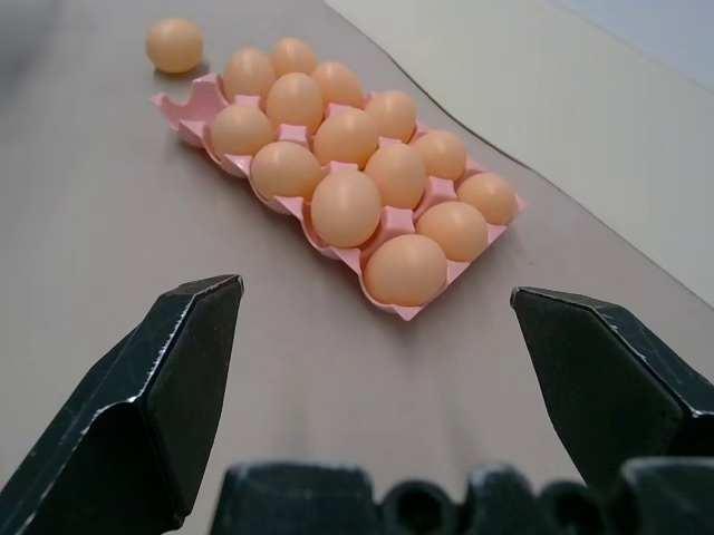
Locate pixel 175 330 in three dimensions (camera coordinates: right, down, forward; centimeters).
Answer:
(-2.7, 1.0, 6.7)

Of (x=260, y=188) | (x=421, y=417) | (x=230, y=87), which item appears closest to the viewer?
(x=421, y=417)

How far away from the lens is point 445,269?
235mm

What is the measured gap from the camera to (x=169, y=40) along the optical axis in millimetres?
340

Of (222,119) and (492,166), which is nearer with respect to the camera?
(222,119)

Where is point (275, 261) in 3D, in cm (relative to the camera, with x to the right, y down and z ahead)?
(-4.6, -0.3, 26.5)

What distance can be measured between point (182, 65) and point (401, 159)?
0.208m

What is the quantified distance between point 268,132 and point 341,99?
7.4 cm

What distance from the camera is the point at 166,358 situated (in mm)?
62

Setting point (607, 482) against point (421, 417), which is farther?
point (421, 417)

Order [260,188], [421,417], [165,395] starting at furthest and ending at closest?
[260,188] → [421,417] → [165,395]

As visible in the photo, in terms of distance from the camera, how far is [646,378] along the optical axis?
0.063m

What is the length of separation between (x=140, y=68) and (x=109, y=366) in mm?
376

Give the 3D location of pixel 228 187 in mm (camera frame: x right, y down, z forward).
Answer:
(-83, -53, 296)

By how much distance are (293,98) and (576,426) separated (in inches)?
10.63

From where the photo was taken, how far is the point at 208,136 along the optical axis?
28.1 cm

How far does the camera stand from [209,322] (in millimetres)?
80

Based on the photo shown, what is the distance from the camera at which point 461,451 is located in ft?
0.685

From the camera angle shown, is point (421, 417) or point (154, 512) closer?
point (154, 512)

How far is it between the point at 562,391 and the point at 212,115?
30.4 centimetres

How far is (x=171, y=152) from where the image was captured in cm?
30.8

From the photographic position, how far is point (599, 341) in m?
0.072
